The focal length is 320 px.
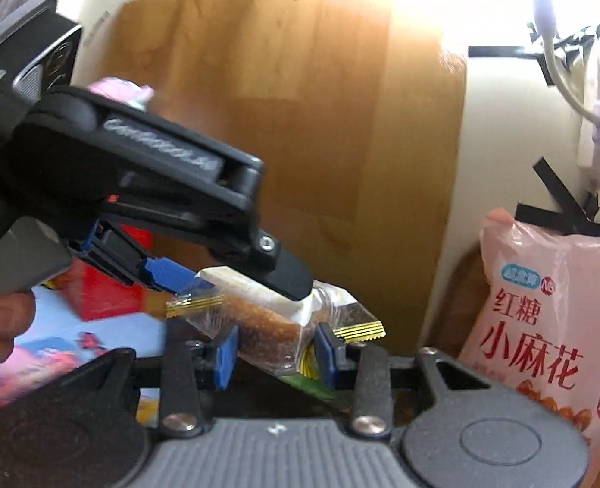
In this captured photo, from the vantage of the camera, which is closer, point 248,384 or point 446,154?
point 248,384

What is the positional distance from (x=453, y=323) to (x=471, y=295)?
35 mm

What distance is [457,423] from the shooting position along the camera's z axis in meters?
0.052

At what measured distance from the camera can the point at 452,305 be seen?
0.979 feet

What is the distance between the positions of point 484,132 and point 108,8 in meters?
0.775

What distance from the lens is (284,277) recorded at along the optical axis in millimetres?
137

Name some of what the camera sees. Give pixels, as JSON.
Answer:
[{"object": "red box", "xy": [110, 288]}]

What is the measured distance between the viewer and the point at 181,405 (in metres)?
0.059

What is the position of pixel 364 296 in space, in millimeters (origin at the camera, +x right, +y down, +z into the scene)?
(68, 55, 331)

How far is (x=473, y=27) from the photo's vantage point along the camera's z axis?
262 millimetres

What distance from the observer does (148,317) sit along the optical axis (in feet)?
1.345

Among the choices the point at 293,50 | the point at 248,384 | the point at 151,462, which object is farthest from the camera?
the point at 293,50

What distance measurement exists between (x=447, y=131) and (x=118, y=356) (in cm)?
30.8

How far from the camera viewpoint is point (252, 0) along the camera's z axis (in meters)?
0.354

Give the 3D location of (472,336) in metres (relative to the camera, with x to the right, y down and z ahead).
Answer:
(0.153, 0.079, 0.246)

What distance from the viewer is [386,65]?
0.294 m

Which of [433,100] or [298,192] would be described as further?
[298,192]

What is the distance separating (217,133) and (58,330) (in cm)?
32.2
